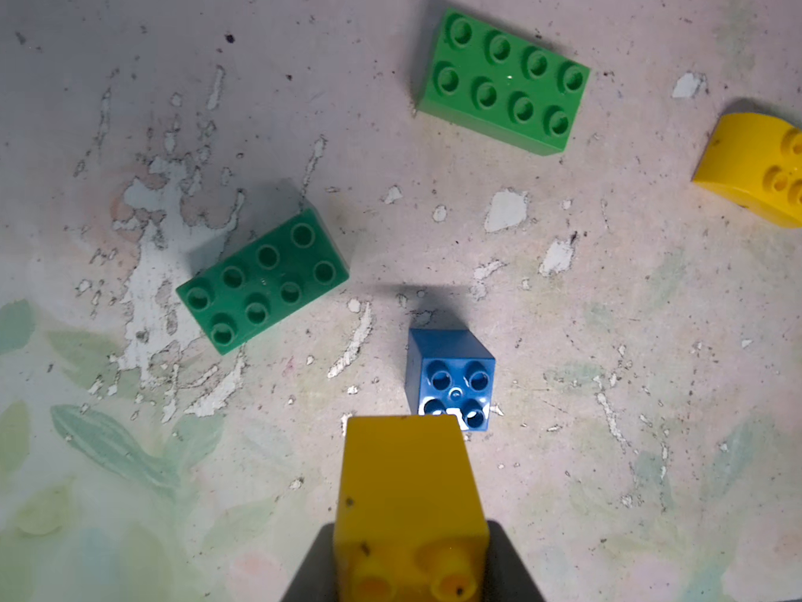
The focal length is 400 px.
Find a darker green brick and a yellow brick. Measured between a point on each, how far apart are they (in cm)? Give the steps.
Darker green brick: pixel (263, 281), depth ≈ 16.4 cm
Yellow brick: pixel (411, 512), depth ≈ 8.3 cm
Offset across the image ≈ 7.8 cm
Depth offset = 16.4 - 8.3 = 8.1 cm
Straight-line distance = sqrt(offset across the image^2 + depth offset^2) = sqrt(7.8^2 + 8.1^2) = 11.2 cm
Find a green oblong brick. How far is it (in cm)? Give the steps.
Position in the image: (503, 80)
Edge pixels: (431, 58), (577, 112)
Span in the image = sqrt((577 - 431)^2 + (112 - 58)^2) = 156 px
True span ≈ 6.3 cm
Distance = focal length * true span / span in the image = 400 * 6.3 / 156 = 16.2 cm
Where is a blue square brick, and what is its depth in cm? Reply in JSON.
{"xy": [451, 379], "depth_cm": 16.2}
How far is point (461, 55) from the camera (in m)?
0.153
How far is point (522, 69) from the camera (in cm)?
15.6
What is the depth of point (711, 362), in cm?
22.5
